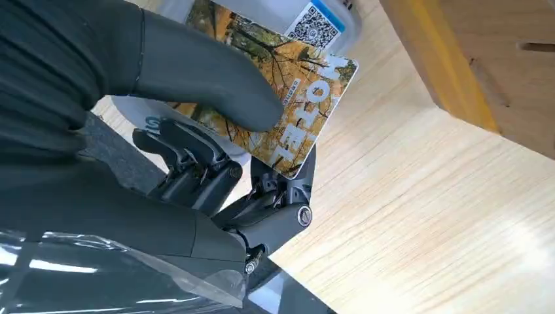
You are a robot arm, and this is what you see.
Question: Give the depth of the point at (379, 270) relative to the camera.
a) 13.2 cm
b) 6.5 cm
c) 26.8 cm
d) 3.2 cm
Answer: c

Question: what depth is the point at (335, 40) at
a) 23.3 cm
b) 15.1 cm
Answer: b

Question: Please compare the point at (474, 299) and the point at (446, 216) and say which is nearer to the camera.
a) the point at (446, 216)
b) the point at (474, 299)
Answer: a

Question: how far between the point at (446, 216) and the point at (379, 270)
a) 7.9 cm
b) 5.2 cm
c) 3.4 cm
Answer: a

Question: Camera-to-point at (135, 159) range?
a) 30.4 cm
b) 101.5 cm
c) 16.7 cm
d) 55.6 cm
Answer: b

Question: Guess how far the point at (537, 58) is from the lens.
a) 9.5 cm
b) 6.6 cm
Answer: a

